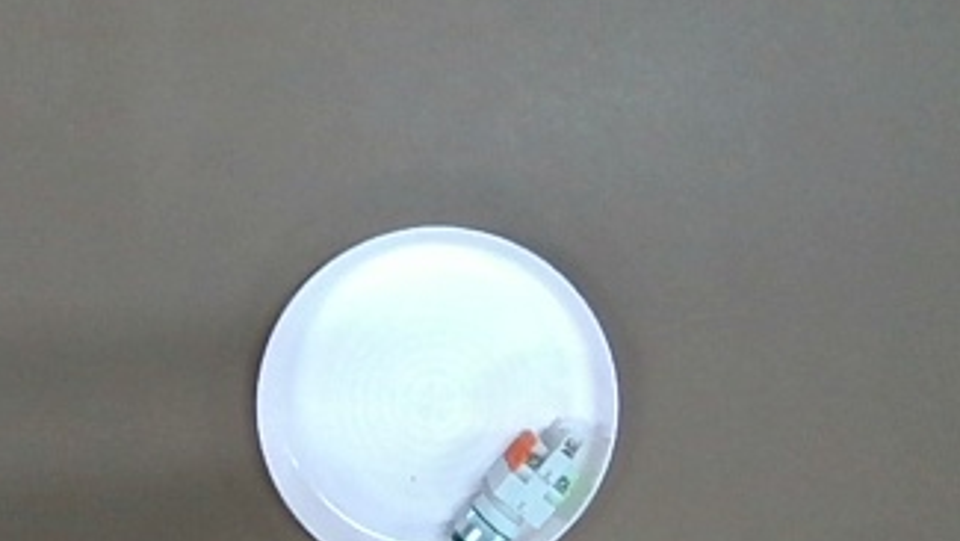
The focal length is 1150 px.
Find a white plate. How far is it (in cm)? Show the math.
Position in the image: (432, 344)
Edge pixels: (258, 406), (615, 406)
Apparent size = 615 − 258 = 357 px
Physical size ≈ 18.4 cm
Distance from the camera = focal length × physical size / apparent size = 1150 × 18.4 / 357 = 59.3 cm
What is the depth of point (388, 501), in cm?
60.2
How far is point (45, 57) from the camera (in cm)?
59.1
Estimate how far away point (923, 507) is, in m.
0.601
